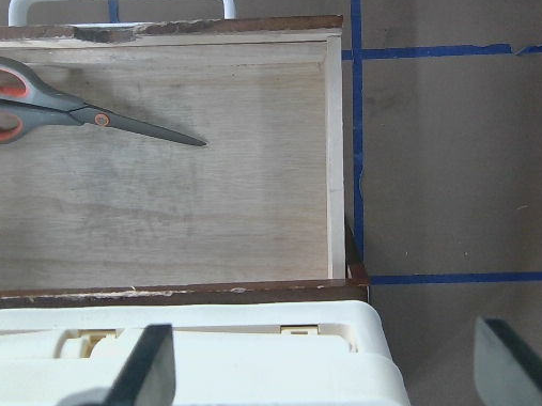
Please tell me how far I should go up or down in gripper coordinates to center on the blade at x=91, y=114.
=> Up 6.3 cm
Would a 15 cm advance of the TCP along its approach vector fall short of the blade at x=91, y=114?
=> Yes
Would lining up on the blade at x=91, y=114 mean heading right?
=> No
